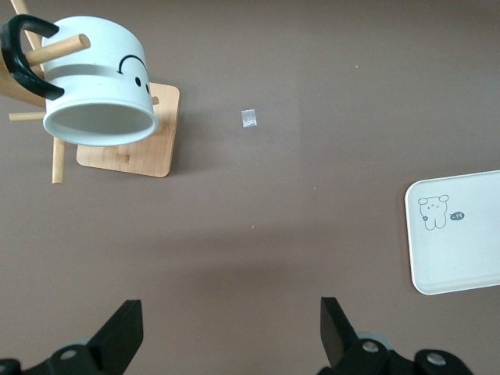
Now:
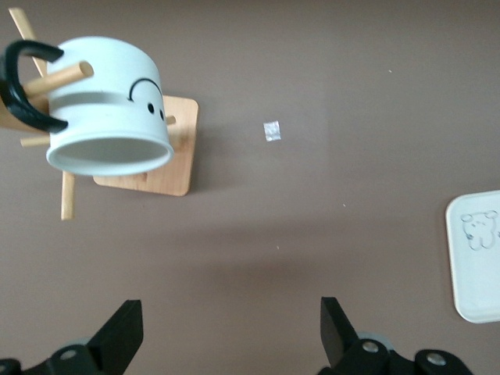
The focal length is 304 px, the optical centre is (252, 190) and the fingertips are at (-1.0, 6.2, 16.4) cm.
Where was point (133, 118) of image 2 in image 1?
[122, 88]
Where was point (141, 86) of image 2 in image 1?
[130, 62]
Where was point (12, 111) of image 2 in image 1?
[15, 77]
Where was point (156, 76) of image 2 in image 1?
[142, 54]
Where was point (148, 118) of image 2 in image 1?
[136, 90]
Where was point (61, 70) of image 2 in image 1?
[60, 42]
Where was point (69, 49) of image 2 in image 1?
[64, 26]
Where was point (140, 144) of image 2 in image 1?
[128, 113]
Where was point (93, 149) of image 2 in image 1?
[85, 117]
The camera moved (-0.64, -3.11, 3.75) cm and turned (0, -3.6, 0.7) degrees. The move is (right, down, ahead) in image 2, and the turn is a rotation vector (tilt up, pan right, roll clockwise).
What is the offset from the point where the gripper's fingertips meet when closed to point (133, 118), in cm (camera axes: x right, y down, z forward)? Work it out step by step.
Same point in image 1: (122, 88)
Lens distortion: small
Corrected for the turn = (122, 88) rotated by (0, 3.6, -0.7) degrees = (143, 92)
Disparity in y = 92 - 118 = -26 px
Pixels from centre = 92 - 190 = -98 px
Depth = (focal length × move down - pixels from centre × move ahead) / disparity = (304 × (-3.11) - (-98) × 3.75) / (-26) = (-945.44 - (-367.5)) / (-26) = -577.94 / (-26) = 22.2 cm
Right of the camera = (x - centre x) × depth / focal length = (133 - 252) × 22.2 / 304 = -8.7 cm
Down from the camera = (y - centre y) × depth / focal length = (118 - 190) × 22.2 / 304 = -5.3 cm
From the fingertips = (right, down, depth) - fingertips = (-8.7, -5.3, 22.2) - (-1.0, 6.2, 16.4) = (-7.7, -11.5, 5.8) cm
Would the fingertips close on that exact spot? no
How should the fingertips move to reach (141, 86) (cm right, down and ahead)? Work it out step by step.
Same point in image 1: (130, 62)
Lens distortion: small
Corrected for the turn = (130, 62) rotated by (0, 3.6, -0.7) degrees = (150, 66)
Disparity in y = 66 - 86 = -20 px
Pixels from centre = 66 - 190 = -124 px
Depth = (focal length × move down - pixels from centre × move ahead) / disparity = (304 × (-3.11) - (-124) × 3.75) / (-20) = (-945.44 - (-465)) / (-20) = -480.44 / (-20) = 24.0 cm
Right of the camera = (x - centre x) × depth / focal length = (141 - 252) × 24.0 / 304 = -8.8 cm
Down from the camera = (y - centre y) × depth / focal length = (86 - 190) × 24.0 / 304 = -8.2 cm
From the fingertips = (right, down, depth) - fingertips = (-8.8, -8.2, 24.0) - (-1.0, 6.2, 16.4) = (-7.8, -14.4, 7.6) cm
Would the fingertips close on that exact spot? no
